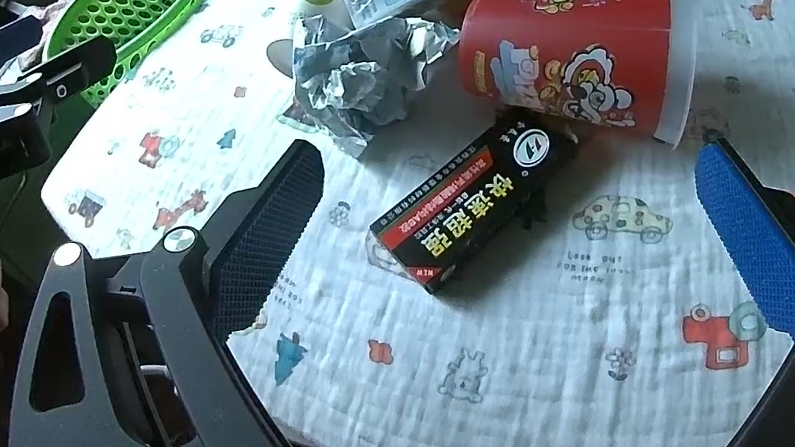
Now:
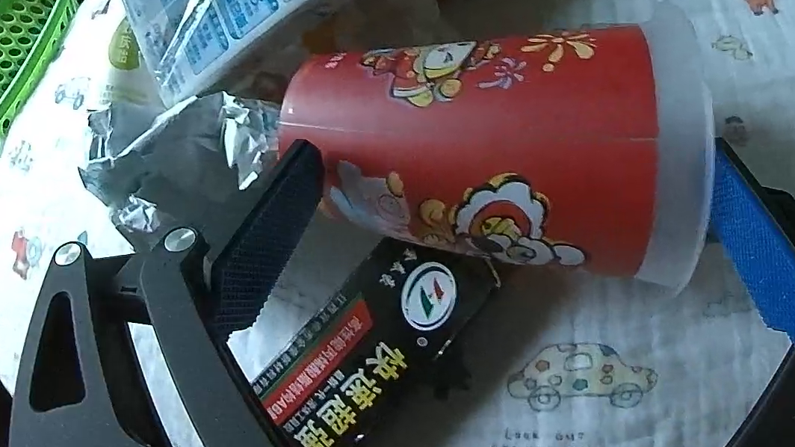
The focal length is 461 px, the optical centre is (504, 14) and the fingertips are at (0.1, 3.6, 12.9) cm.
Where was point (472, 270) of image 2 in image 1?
[559, 134]
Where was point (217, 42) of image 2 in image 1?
out of view
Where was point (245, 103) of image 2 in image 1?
[428, 21]
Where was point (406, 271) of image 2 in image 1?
[518, 133]
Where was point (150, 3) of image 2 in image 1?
out of view
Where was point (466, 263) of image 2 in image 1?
[556, 129]
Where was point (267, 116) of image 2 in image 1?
[445, 27]
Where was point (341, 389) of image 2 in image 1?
[465, 204]
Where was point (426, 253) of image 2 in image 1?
[532, 120]
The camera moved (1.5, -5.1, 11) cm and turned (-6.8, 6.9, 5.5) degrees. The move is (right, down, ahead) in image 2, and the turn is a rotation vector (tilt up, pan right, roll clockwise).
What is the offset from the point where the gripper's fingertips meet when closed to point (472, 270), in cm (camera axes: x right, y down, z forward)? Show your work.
Same point in image 1: (559, 134)
Lens distortion: too large to triangulate
Depth ≈ 13.4 cm
Right of the camera ≈ -1.1 cm
Down from the camera ≈ 8.4 cm
Offset = (right, down, depth) - fingertips = (-1.1, 8.4, 13.4) - (0.1, 3.6, 12.9) = (-1.2, 4.8, 0.5) cm
Between the fingers? no
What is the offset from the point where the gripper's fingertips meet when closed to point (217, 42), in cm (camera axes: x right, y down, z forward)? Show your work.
Same point in image 1: out of view, so can't triangulate
Depth ≈ 14.5 cm
Right of the camera ≈ -10.5 cm
Down from the camera ≈ 1.1 cm
Offset = (right, down, depth) - fingertips = (-10.5, 1.1, 14.5) - (0.1, 3.6, 12.9) = (-10.6, -2.5, 1.6) cm
Between the fingers? no
